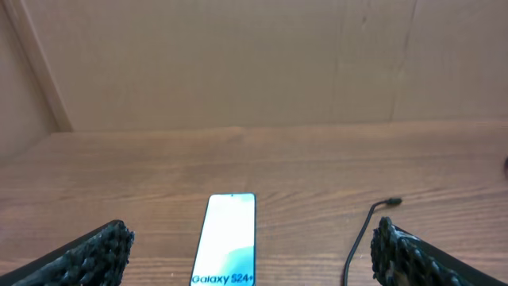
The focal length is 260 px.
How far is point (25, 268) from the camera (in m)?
0.060
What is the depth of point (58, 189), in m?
0.465
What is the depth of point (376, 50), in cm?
56.2
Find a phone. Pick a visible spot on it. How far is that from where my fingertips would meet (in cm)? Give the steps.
Where the fingertips would meet: at (252, 234), depth ≈ 9.5 cm
Phone: at (225, 262), depth ≈ 31.0 cm
Ahead = object depth - fingertip depth = 31.0 - 9.5 = 21.5 cm
Right of the fingertips ≈ -3.5 cm
Down from the fingertips ≈ 11.0 cm
Straight-line distance = √(ahead² + right² + down²) = √(21.5² + (-3.5)² + 11.0²) = 24.4 cm
